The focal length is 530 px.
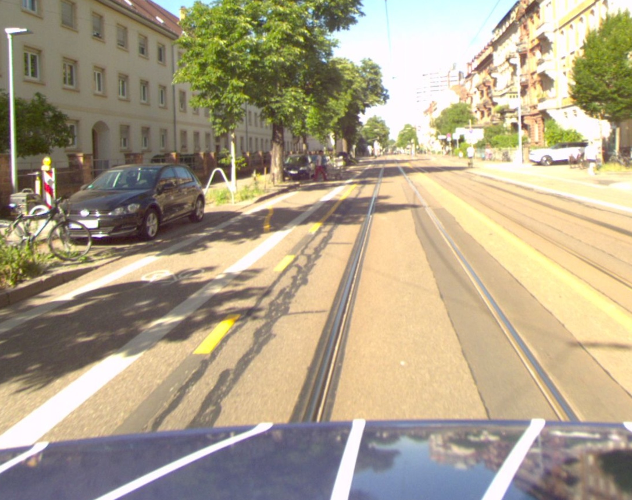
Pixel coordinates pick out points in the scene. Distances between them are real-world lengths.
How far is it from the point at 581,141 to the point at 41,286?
1588 inches

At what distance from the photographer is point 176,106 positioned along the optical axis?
38.3 meters

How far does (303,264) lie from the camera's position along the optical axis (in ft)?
26.8

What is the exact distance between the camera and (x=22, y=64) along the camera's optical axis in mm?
22563

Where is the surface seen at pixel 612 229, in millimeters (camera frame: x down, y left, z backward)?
(-412, -5863, -10040)

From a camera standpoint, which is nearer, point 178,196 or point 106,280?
point 106,280

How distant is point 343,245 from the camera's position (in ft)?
31.3

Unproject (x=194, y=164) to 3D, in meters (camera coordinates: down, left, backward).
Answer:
(-5.19, 7.09, -31.78)

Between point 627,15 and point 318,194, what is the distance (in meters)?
22.4

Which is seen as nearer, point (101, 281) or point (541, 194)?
point (101, 281)

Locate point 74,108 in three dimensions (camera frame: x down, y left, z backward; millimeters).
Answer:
(-7079, 11821, -26389)

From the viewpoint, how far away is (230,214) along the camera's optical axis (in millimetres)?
15254

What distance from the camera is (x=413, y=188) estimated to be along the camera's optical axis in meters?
22.1

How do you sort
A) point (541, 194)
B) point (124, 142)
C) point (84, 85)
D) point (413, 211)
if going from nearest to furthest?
point (413, 211) → point (541, 194) → point (84, 85) → point (124, 142)

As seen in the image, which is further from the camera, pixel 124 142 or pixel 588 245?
pixel 124 142

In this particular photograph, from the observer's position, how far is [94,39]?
2758 centimetres

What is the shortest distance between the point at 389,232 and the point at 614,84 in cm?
2452

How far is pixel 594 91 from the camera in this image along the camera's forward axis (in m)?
28.3

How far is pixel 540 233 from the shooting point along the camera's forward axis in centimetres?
992

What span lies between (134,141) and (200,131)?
37.0 feet

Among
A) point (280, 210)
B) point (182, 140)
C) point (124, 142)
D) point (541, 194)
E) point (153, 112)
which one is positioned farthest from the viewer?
point (182, 140)

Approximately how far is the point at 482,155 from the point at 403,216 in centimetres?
4726

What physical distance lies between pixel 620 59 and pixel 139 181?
27283 millimetres
